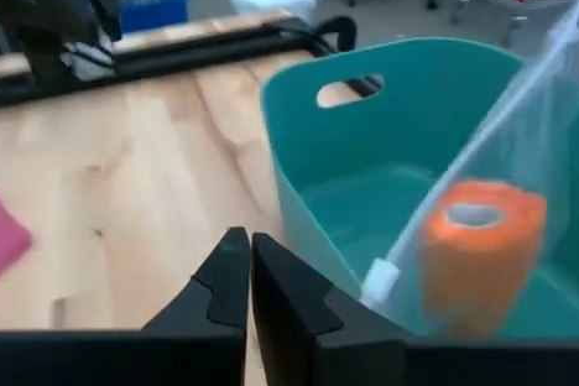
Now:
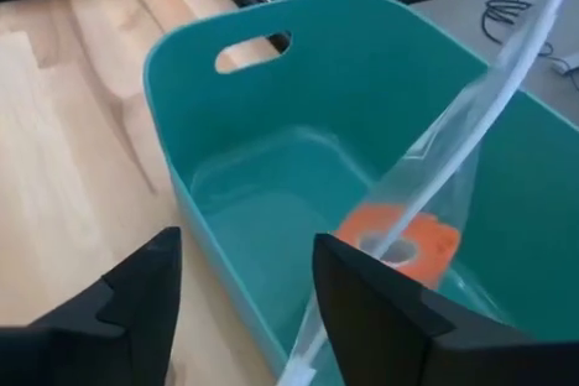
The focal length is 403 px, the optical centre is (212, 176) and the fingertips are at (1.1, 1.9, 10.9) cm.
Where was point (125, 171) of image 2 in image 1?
[237, 195]
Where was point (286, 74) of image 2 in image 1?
[379, 114]
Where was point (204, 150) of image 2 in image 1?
[310, 176]
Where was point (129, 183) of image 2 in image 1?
[239, 204]
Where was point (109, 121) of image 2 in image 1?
[225, 160]
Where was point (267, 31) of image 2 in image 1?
[362, 73]
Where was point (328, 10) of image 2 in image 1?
[415, 55]
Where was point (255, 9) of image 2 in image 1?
[351, 54]
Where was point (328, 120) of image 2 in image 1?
[423, 158]
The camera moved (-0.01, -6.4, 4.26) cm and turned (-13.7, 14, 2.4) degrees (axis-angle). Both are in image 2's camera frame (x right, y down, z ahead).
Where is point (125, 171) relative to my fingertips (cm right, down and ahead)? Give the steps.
Same point in image 1: (237, 195)
Lens distortion: small
Corrected for the turn = (237, 195) rotated by (13.7, -14, -2.4) degrees = (135, 98)
Parallax in y = 98 - 171 = -73 px
Pixels from centre = 98 - 176 = -78 px
Depth = (focal length × move down - pixels from centre × move ahead) / parallax = (403 × (-6.4) - (-78) × 4.26) / (-73) = (-2579.2 - (-332.28)) / (-73) = -2246.92 / (-73) = 30.8 cm
Right of the camera = (x - centre x) × depth / focal length = (125 - 212) × 30.8 / 403 = -6.6 cm
Down from the camera = (y - centre y) × depth / focal length = (171 - 176) × 30.8 / 403 = -0.4 cm
Offset = (right, down, depth) - fingertips = (-6.6, -0.4, 30.8) - (1.1, 1.9, 10.9) = (-7.7, -2.3, 19.9) cm
Would closing now pinch that exact spot? no
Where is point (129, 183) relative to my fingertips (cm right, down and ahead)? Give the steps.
Same point in image 1: (239, 204)
Lens distortion: small
Corrected for the turn = (239, 204) rotated by (13.7, -14, -2.4) degrees = (138, 107)
Parallax in y = 107 - 183 = -76 px
Pixels from centre = 107 - 176 = -69 px
Depth = (focal length × move down - pixels from centre × move ahead) / parallax = (403 × (-6.4) - (-69) × 4.26) / (-76) = (-2579.2 - (-293.94)) / (-76) = -2285.26 / (-76) = 30.1 cm
Right of the camera = (x - centre x) × depth / focal length = (129 - 212) × 30.1 / 403 = -6.2 cm
Down from the camera = (y - centre y) × depth / focal length = (183 - 176) × 30.1 / 403 = 0.5 cm
Offset = (right, down, depth) - fingertips = (-6.2, 0.5, 30.1) - (1.1, 1.9, 10.9) = (-7.3, -1.4, 19.2) cm
Would closing now pinch that exact spot? no
